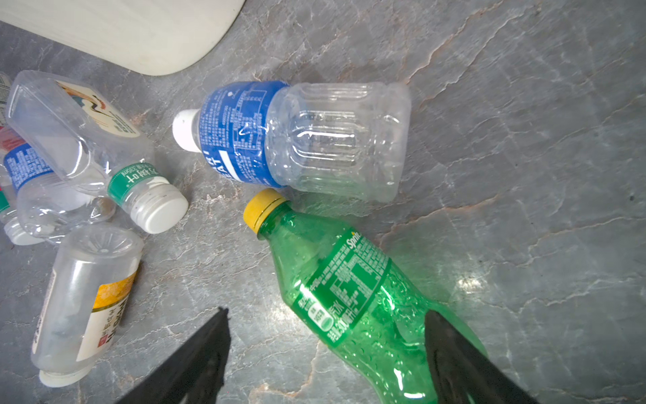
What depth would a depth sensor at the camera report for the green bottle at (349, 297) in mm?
115 millimetres.
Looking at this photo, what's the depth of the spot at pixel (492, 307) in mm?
148 millimetres.
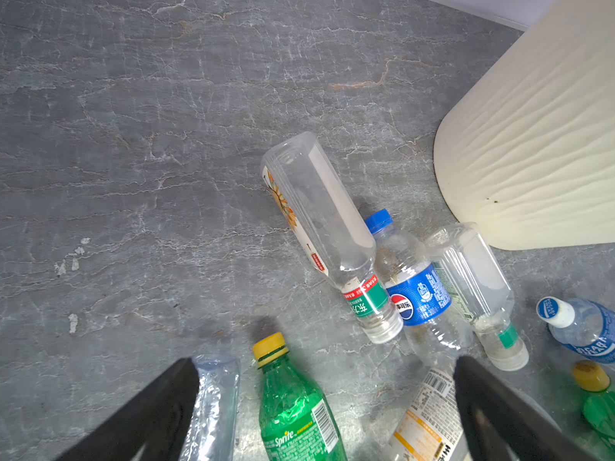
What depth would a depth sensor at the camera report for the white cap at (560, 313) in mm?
297 millimetres.
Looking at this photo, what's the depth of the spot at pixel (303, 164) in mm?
238 millimetres.
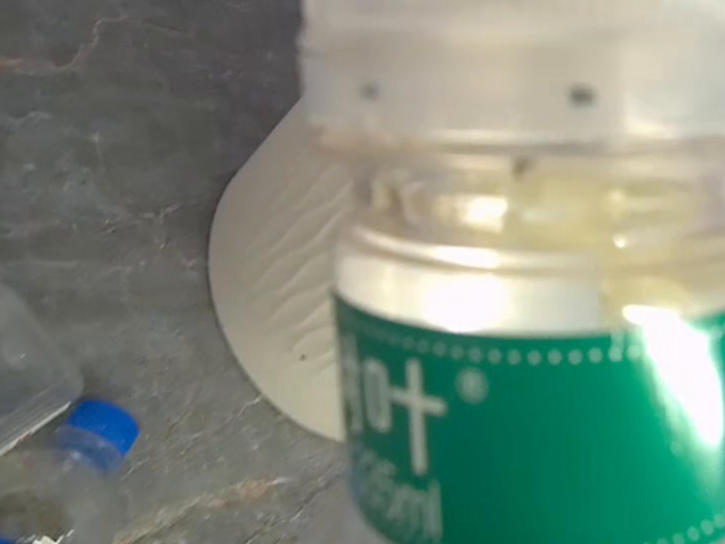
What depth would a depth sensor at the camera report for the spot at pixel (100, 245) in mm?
437 millimetres.
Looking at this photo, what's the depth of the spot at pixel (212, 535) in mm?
416 millimetres.
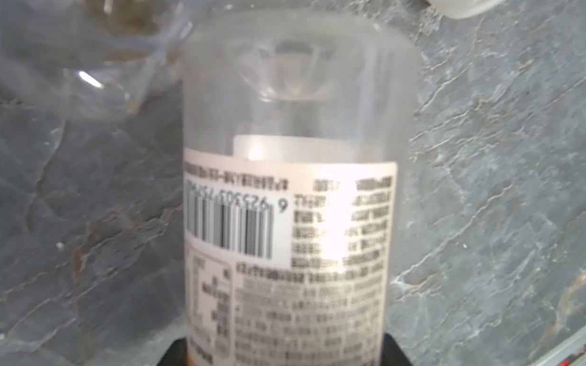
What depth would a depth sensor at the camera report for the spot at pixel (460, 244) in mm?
153 millimetres.
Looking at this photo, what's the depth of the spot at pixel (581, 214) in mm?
176 millimetres.
